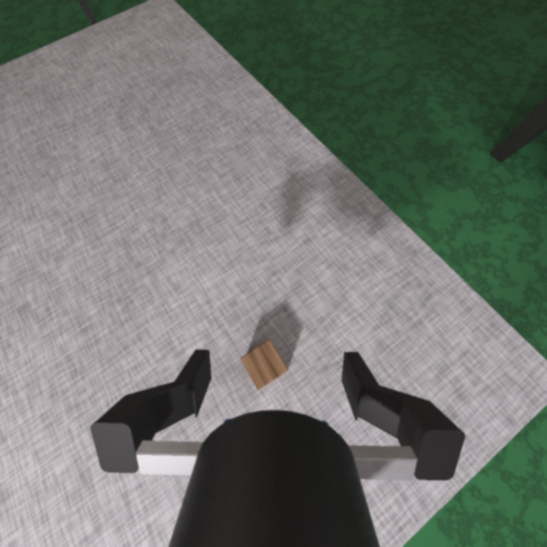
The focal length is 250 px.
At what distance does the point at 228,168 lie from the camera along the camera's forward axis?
13.55 inches

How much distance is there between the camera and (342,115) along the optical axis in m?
1.356

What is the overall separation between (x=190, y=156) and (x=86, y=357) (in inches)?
11.24

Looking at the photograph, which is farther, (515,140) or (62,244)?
(515,140)

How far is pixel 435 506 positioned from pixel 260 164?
0.408 m

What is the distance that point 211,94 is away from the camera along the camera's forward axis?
39.3 centimetres

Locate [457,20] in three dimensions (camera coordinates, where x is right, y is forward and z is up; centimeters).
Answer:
(116.8, 157.2, 160.8)

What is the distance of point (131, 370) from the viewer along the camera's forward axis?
26.3cm

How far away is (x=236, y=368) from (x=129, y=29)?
0.629m

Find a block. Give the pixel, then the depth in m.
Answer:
[264, 364], 0.228 m

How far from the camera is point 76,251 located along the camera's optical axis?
313 millimetres

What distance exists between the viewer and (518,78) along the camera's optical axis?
1.384 metres

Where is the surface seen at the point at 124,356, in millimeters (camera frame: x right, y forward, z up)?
(-162, 269, -89)

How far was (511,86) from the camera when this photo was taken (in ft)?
4.488

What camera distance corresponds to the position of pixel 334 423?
0.784 ft

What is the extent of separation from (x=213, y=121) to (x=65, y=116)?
0.239m

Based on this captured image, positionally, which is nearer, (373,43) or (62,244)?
(62,244)

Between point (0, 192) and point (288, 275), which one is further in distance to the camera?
point (0, 192)
